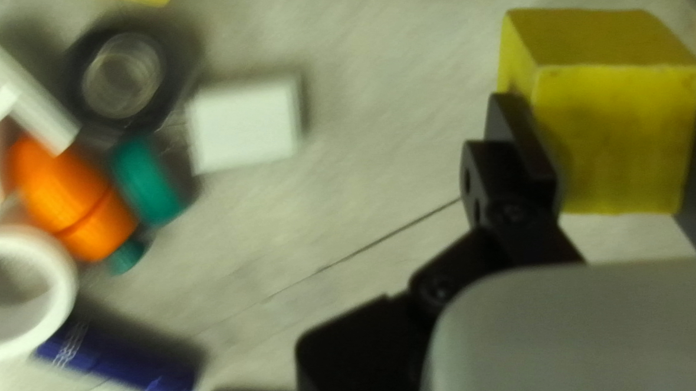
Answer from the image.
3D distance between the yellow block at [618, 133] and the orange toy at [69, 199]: 10.0 inches
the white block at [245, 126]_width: 2.4 inches
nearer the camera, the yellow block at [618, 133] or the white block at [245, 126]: the yellow block
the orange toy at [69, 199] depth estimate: 12.0 inches
